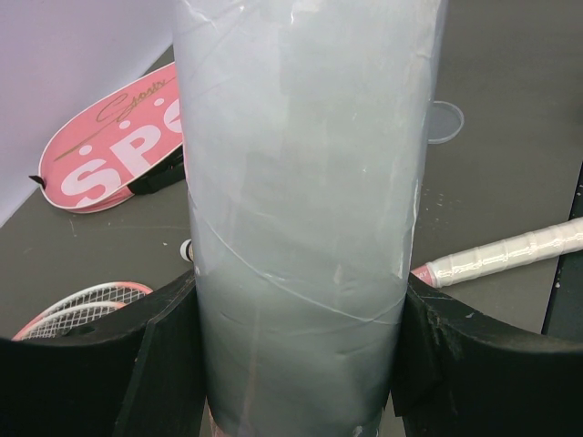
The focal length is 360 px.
The tube at (x=301, y=228) within 10cm of the fingers' ends? Write 1 for yes and 0 for no.
1
